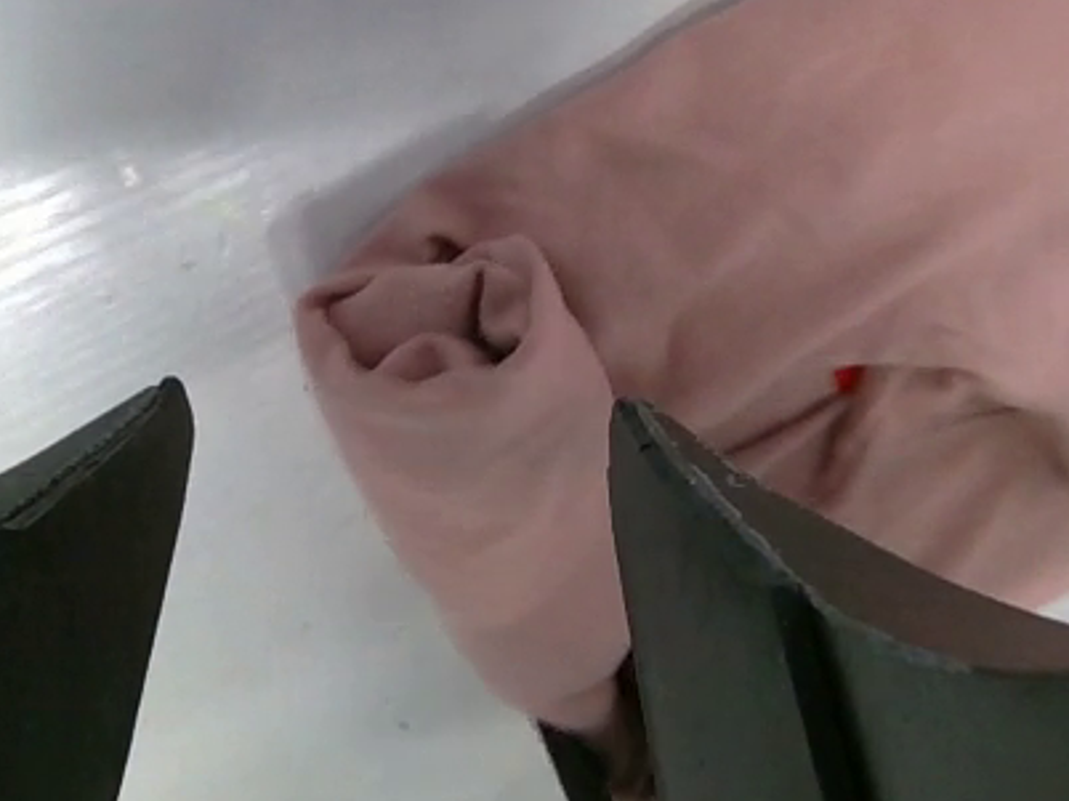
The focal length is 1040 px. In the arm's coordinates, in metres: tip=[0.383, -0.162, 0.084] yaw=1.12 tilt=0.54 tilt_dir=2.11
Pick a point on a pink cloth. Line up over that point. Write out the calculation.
Pink cloth: at (977, 163)
Where the gripper would land: (319, 270)
Error right in the image ≈ 0.146 m
Error up in the image ≈ 0.011 m
Image right, in the arm's axes = (cos(yaw), sin(yaw)) = (cos(1.12), sin(1.12)) = (0.436, 0.900)
Image up, in the arm's axes = (-sin(yaw), cos(yaw)) = (-0.900, 0.436)
Move = error right × image right + error up × image up = 0.146 × (0.436, 0.900) + 0.011 × (-0.900, 0.436) = (0.054, 0.136) m
New position = tip + move = (0.383, -0.162) + (0.054, 0.136) = (0.437, -0.026) m
Distance to move = √(0.054² + 0.136²) = 0.146 m
Lined up before the move (within 0.02 m)? 0.146 ≥ 0.02, so no
